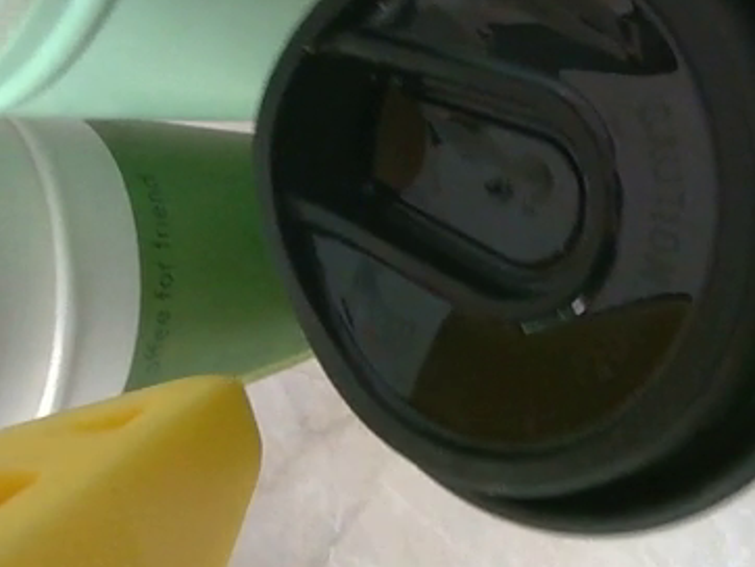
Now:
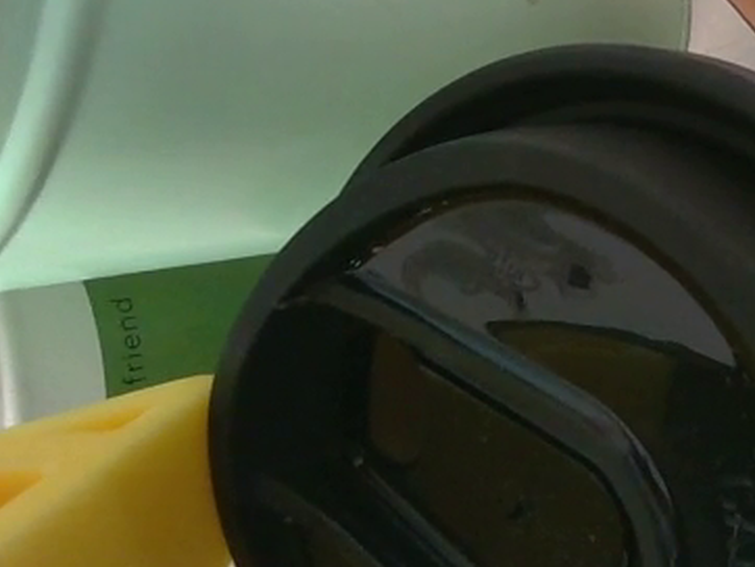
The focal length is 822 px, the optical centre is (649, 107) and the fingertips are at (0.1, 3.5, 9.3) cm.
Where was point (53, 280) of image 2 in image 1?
[100, 112]
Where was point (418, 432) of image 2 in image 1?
[414, 161]
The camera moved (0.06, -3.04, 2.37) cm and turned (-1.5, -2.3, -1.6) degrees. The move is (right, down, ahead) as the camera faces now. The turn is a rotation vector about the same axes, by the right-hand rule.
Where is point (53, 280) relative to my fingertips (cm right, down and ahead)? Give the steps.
Match in image 1: (100, 112)
Lens distortion: small
Without the rotation = (100, 112) rotated by (1.5, 2.3, 1.6) degrees = (147, 76)
Shift in y = 76 - 280 = -204 px
Pixels from centre = 76 - 107 = -31 px
Depth = (focal length · move down - pixels from centre · move ahead) / shift = (822 · (-3.04) - (-31) · 2.37) / (-204) = (-2498.88 - (-73.47)) / (-204) = -2425.41 / (-204) = 11.9 cm
Right of the camera = (x - centre x) · depth / focal length = (53 - 649) · 11.9 / 822 = -8.6 cm
Down from the camera = (y - centre y) · depth / focal length = (280 - 107) · 11.9 / 822 = 2.5 cm
Offset = (right, down, depth) - fingertips = (-8.6, 2.5, 11.9) - (0.1, 3.5, 9.3) = (-8.7, -1.0, 2.6) cm
Is that point where the fingertips would close? no
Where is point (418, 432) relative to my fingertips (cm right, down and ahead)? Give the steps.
Match in image 1: (414, 161)
Lens distortion: small
Without the rotation = (414, 161) rotated by (1.5, 2.3, 1.6) degrees = (448, 133)
Shift in y = 133 - 432 = -299 px
Pixels from centre = 133 - 107 = 26 px
Depth = (focal length · move down - pixels from centre · move ahead) / shift = (822 · (-3.04) - 26 · 2.37) / (-299) = (-2498.88 - 61.62) / (-299) = -2560.5 / (-299) = 8.6 cm
Right of the camera = (x - centre x) · depth / focal length = (418 - 649) · 8.6 / 822 = -2.4 cm
Down from the camera = (y - centre y) · depth / focal length = (432 - 107) · 8.6 / 822 = 3.4 cm
Offset = (right, down, depth) - fingertips = (-2.4, 3.4, 8.6) - (0.1, 3.5, 9.3) = (-2.5, -0.1, -0.7) cm
Is that point where the fingertips would close? maybe
